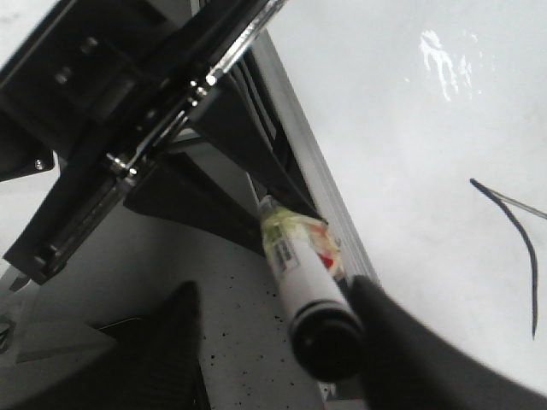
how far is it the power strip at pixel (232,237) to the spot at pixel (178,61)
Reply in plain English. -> I don't see any power strip in this image.
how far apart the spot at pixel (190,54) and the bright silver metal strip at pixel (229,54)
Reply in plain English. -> 1.4 cm
